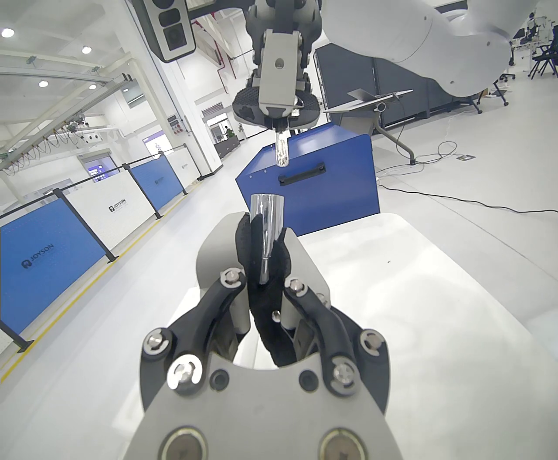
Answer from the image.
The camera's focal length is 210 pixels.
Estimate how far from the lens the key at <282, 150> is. 12 cm
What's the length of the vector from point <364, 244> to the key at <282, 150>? 45 cm
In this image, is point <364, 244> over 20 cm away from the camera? yes
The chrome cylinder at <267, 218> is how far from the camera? 12 cm
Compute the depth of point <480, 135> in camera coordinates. 224 cm
